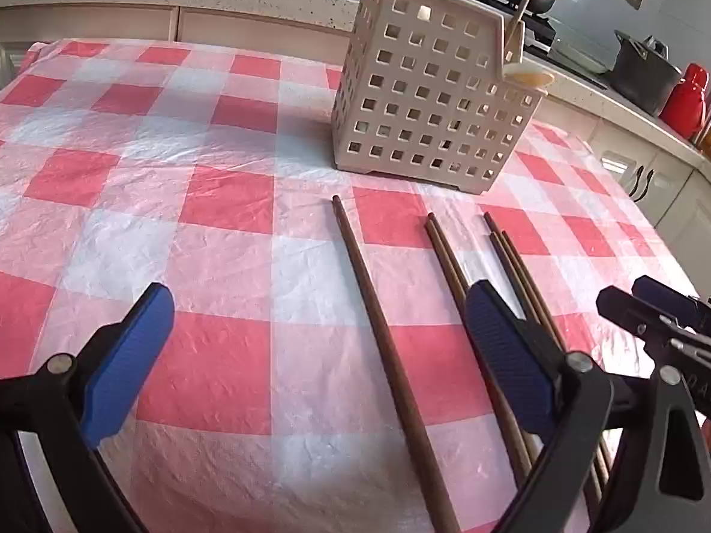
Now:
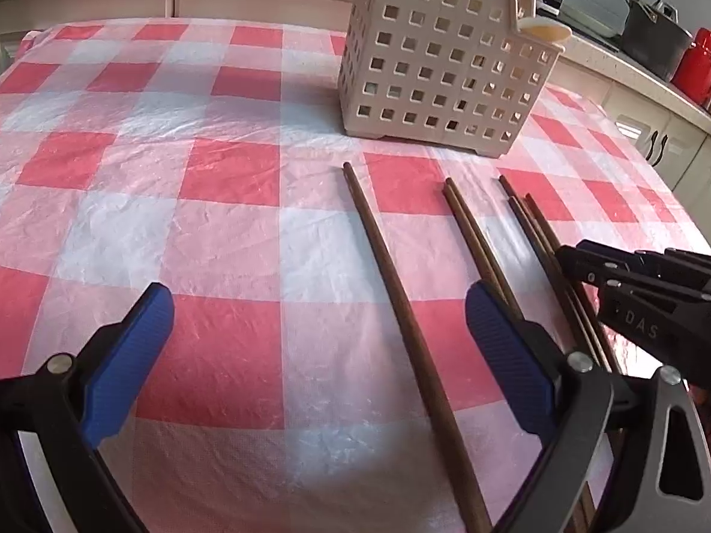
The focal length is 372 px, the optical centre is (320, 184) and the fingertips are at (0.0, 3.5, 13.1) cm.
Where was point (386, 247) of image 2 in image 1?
[369, 275]
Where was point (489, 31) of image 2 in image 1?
[475, 76]
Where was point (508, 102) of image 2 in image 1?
[491, 143]
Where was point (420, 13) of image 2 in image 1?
[412, 58]
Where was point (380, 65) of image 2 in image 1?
[371, 106]
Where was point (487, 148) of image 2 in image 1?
[469, 185]
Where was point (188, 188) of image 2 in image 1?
[187, 213]
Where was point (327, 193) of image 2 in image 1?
[316, 223]
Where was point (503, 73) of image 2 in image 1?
[487, 115]
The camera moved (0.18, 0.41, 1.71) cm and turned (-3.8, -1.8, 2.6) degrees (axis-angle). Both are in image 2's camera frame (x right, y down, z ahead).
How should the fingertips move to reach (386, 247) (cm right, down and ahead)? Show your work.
Match in image 1: (369, 275)
Lens distortion: small
Corrected for the turn = (369, 275) rotated by (3.8, 1.8, -2.6) degrees = (384, 247)
Shift in x = 384 - 386 = -2 px, too small to triangulate
Estimated depth ≈ 18.7 cm
Right of the camera = (x - centre x) * depth / focal length = (386 - 320) * 18.7 / 372 = 3.3 cm
Down from the camera = (y - centre y) * depth / focal length = (247 - 184) * 18.7 / 372 = 3.2 cm
Offset = (right, down, depth) - fingertips = (3.3, 3.2, 18.7) - (0.0, 3.5, 13.1) = (3.3, -0.3, 5.6) cm
Would closing now pinch that exact spot? no
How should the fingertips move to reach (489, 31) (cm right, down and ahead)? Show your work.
Match in image 1: (475, 76)
Lens distortion: too large to triangulate
Estimated depth ≈ 20.6 cm
Right of the camera ≈ 10.9 cm
Down from the camera ≈ -9.8 cm
Offset = (right, down, depth) - fingertips = (10.9, -9.8, 20.6) - (0.0, 3.5, 13.1) = (10.9, -13.3, 7.5) cm
Would closing now pinch that exact spot? no
